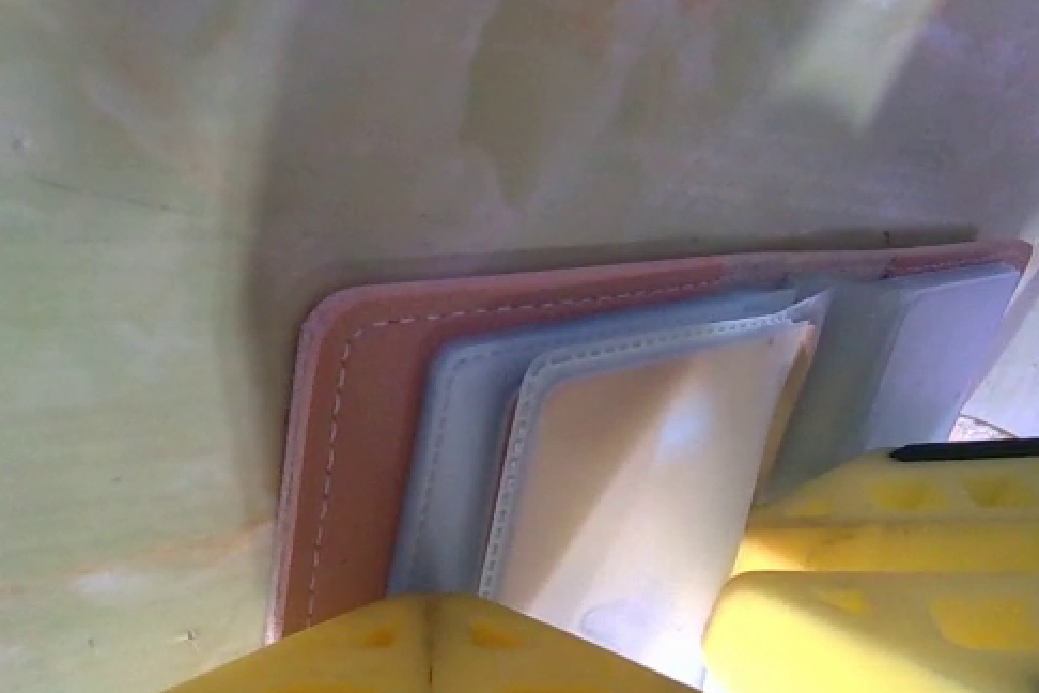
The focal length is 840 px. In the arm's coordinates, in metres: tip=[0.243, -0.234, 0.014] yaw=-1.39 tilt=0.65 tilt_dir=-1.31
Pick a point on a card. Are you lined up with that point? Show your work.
Card: at (636, 473)
Spot straight below the gripper: (430, 585)
Offset right in the image ≈ 0.027 m
Offset up in the image ≈ 0.006 m
Image right, in the arm's axes = (cos(yaw), sin(yaw)) = (cos(-1.39), sin(-1.39)) = (0.180, -0.984)
Image up, in the arm's axes = (-sin(yaw), cos(yaw)) = (0.984, 0.180)
Move = offset right · image right + offset up · image up = 0.027 · (0.180, -0.984) + 0.006 · (0.984, 0.180) = (0.011, -0.025) m
New position = tip + move = (0.243, -0.234) + (0.011, -0.025) = (0.254, -0.259) m
Length of the move = √(0.011² + (-0.025)²) = 0.027 m
Lined up (within 0.02 m)? 0.027 ≥ 0.02, so no
